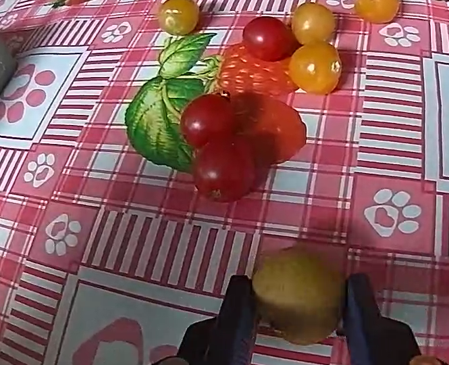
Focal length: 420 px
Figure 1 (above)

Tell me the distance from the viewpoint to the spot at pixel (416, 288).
About 119mm

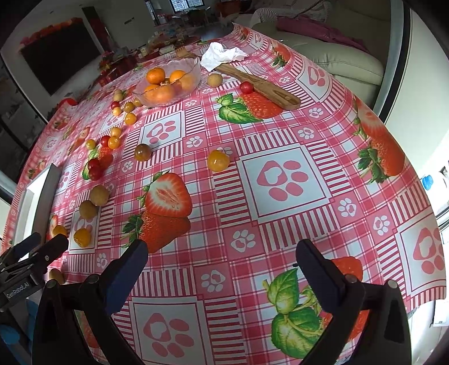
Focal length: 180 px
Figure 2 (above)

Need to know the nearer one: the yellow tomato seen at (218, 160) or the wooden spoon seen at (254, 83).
The yellow tomato

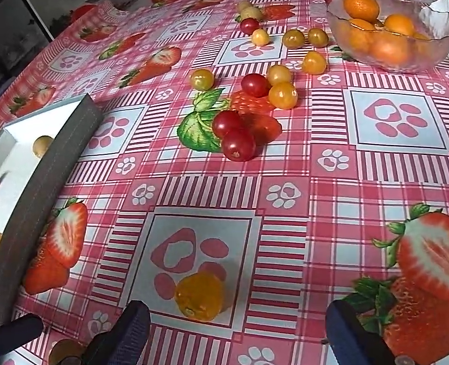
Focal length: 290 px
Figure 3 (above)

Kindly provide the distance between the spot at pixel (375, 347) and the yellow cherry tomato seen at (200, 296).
About 79mm

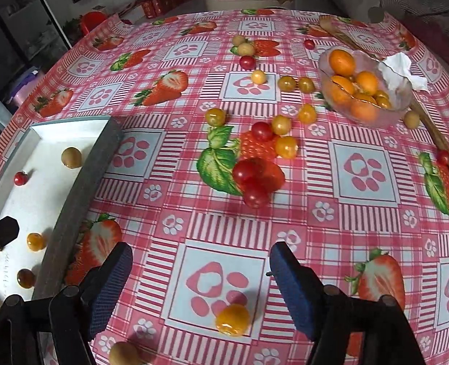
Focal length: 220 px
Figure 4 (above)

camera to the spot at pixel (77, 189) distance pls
About 180mm

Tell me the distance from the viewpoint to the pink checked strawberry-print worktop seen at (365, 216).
About 169mm

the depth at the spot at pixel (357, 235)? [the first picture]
About 133mm

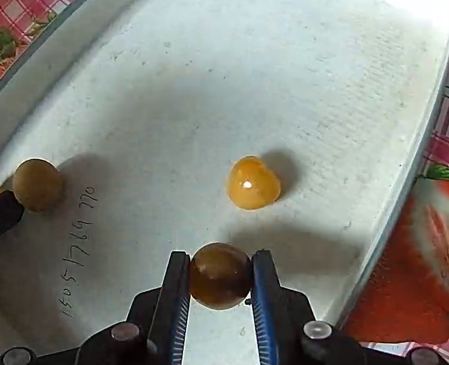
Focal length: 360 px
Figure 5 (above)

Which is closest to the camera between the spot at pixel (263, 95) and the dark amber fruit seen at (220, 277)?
The dark amber fruit seen at (220, 277)

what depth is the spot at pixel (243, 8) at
About 202mm

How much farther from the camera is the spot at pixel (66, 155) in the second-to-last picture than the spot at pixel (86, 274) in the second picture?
76mm

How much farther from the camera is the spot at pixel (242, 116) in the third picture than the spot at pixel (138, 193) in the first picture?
57mm

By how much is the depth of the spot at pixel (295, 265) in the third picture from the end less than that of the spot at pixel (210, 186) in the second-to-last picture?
65mm

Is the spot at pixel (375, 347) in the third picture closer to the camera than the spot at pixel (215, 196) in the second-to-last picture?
Yes

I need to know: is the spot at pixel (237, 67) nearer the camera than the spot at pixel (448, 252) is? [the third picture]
No

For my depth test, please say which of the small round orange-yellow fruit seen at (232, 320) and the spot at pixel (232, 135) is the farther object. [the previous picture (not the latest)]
The spot at pixel (232, 135)

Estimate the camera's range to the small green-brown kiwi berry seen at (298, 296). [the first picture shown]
About 106mm

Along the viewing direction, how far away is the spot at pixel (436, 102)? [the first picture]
About 152mm

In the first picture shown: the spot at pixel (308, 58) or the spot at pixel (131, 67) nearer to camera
The spot at pixel (308, 58)

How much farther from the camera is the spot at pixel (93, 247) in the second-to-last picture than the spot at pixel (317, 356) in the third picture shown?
75mm

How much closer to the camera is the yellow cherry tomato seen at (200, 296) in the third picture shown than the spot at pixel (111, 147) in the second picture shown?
111mm

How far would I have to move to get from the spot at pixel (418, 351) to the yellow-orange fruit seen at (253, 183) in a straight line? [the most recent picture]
About 87mm

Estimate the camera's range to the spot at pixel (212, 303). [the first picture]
About 135mm

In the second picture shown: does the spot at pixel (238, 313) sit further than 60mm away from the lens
Yes

